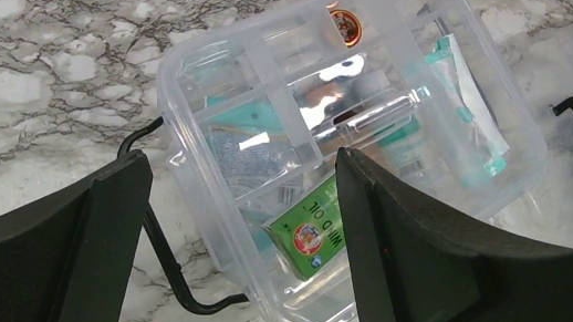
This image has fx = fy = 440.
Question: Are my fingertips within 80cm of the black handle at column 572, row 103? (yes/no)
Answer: yes

